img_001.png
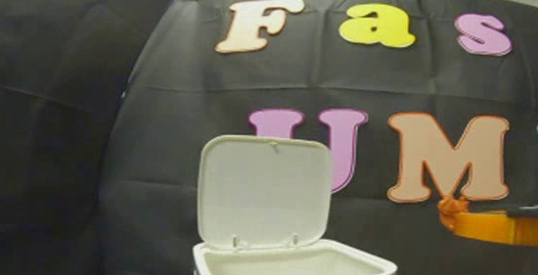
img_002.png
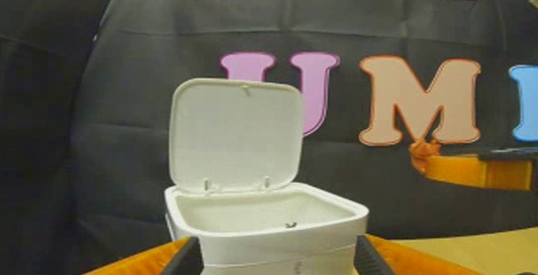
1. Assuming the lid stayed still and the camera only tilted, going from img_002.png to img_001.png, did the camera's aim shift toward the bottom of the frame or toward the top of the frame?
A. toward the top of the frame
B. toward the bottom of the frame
A
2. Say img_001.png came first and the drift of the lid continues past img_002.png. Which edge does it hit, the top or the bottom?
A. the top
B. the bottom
A
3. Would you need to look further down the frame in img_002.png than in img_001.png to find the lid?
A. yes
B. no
B
